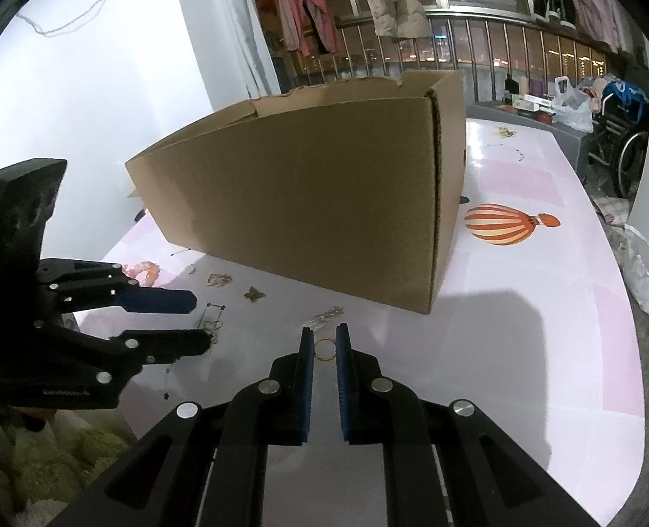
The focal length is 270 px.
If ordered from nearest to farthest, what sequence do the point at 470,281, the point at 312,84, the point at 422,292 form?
the point at 422,292 → the point at 470,281 → the point at 312,84

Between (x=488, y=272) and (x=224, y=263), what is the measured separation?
0.688 ft

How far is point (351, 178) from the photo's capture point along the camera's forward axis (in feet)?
0.343

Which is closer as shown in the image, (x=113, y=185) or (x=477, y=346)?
(x=477, y=346)

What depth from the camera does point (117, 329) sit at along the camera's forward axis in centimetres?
19.4

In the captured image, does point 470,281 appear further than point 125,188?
No

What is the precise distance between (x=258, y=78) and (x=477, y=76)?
1616 mm

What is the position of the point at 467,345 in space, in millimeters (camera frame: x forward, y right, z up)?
(122, 76, -43)

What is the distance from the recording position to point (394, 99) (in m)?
0.073

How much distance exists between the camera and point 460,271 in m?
0.160

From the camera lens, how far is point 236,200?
15.4 centimetres

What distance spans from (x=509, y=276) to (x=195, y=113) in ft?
5.074

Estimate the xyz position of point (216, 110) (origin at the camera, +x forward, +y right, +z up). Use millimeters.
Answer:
(1123, -550, 785)

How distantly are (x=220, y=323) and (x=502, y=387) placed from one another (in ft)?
0.583

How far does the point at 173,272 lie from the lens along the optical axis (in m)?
0.238

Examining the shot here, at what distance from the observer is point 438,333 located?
133 millimetres

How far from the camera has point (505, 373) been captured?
4.08 inches
